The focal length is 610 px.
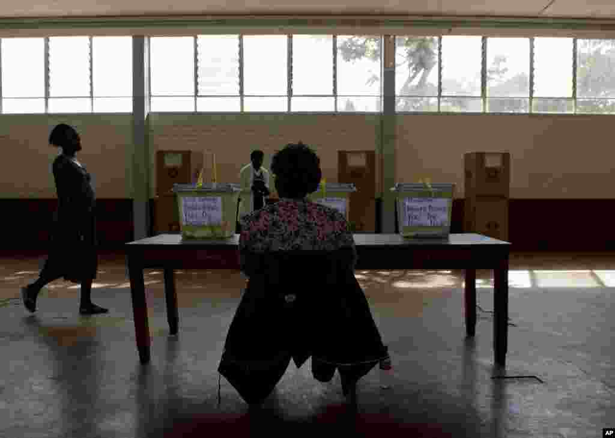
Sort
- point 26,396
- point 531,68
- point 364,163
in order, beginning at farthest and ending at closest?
point 531,68, point 364,163, point 26,396

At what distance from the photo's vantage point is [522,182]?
9438 millimetres

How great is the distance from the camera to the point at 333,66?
32.1ft

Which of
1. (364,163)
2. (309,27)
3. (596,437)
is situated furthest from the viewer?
(364,163)

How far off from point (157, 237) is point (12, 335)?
1209 mm

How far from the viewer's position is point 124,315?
4.35m

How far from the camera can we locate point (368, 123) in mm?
9469

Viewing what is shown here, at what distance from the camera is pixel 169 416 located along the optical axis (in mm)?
2299

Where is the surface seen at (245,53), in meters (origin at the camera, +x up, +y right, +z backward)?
(2.65, -0.99, -9.80)

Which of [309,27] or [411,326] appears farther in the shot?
[309,27]

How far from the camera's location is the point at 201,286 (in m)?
5.80

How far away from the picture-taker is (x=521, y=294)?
5.23m

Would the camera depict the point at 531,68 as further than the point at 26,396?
Yes

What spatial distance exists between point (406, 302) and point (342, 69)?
5.79 meters

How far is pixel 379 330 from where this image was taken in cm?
380

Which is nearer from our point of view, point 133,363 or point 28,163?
point 133,363

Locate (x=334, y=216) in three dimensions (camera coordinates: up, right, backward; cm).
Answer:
(1, 10, -224)

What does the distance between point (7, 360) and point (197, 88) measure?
7.17 metres

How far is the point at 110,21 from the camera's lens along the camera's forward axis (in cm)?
671

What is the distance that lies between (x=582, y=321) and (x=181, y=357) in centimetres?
265

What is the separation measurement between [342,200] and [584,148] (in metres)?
7.67

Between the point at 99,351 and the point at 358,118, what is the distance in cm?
685

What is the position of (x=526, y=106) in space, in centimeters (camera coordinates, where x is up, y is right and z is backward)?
(179, 348, -971)
